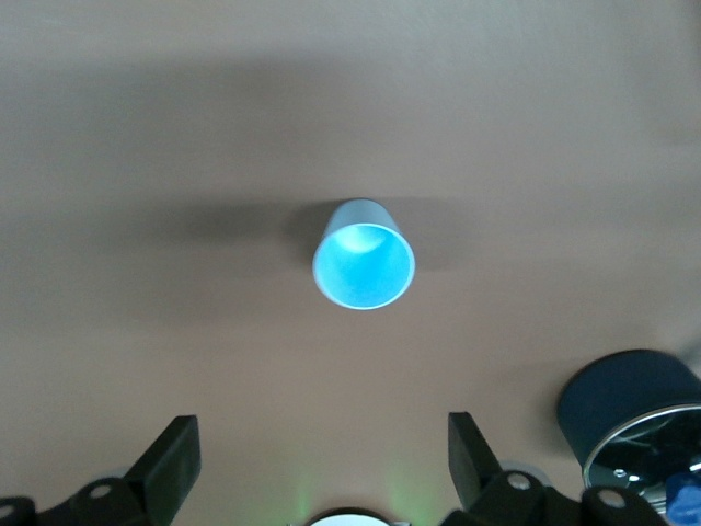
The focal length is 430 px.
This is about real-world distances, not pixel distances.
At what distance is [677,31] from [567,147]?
10.7cm

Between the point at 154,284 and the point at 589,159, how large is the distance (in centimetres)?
43.0

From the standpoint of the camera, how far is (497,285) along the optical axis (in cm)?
43.2

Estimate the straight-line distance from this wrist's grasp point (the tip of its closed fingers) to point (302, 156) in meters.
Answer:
0.26

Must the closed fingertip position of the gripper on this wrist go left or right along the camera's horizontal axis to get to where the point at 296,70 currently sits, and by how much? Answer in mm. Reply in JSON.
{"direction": "left", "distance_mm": 34}

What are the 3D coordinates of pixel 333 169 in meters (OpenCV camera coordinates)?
(-0.017, -0.084, 0.374)

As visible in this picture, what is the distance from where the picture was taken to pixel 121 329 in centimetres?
46.0

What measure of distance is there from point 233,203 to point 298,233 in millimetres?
65

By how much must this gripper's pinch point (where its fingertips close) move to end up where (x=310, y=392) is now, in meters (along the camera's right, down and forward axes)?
(-0.040, 0.093, 0.341)

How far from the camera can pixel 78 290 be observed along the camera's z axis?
0.43 metres

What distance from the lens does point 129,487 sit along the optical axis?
0.11m

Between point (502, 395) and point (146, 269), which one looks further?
point (502, 395)

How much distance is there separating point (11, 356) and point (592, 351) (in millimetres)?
659

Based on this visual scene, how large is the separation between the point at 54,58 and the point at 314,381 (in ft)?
1.28

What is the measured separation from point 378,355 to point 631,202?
293mm

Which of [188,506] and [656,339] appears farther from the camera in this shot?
[188,506]

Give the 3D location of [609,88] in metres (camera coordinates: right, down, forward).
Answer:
(0.208, -0.143, 0.340)

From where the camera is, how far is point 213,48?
12.85 inches

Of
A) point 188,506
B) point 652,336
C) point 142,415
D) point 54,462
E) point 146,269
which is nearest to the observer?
point 146,269

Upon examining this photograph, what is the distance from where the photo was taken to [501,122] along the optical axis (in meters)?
0.35

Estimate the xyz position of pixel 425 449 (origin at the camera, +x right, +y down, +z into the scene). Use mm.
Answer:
(95, 243, 555)

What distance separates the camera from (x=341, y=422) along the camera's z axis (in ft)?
1.74

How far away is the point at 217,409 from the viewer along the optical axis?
519mm

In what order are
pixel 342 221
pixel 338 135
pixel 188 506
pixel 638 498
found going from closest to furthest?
pixel 638 498
pixel 342 221
pixel 338 135
pixel 188 506

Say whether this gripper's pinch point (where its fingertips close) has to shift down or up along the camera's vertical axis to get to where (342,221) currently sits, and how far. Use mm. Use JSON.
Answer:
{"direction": "up", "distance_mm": 93}

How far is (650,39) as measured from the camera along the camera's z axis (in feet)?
1.06

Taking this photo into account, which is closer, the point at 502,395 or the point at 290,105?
the point at 290,105
